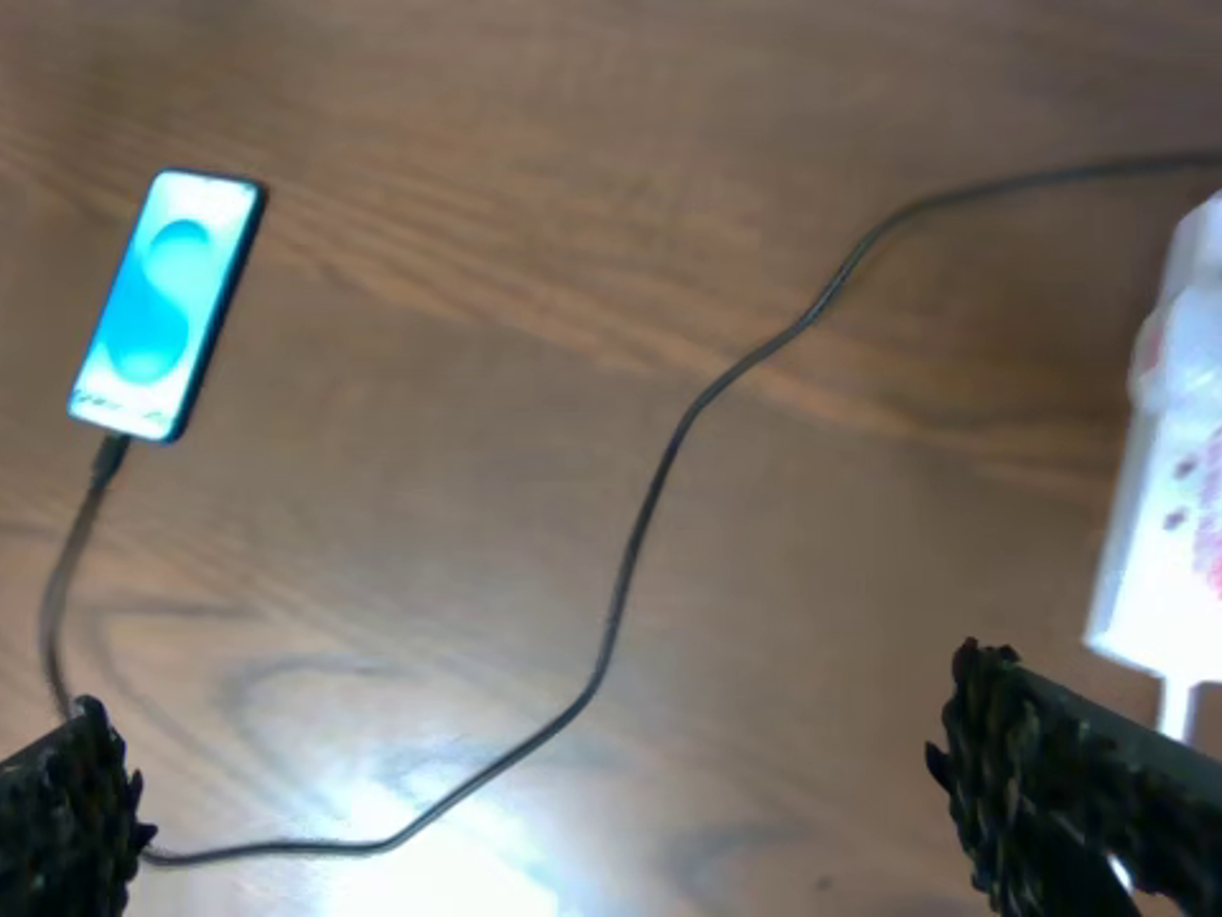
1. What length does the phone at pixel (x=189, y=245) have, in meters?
roughly 0.160 meters
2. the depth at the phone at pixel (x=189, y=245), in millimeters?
roughly 479 millimeters
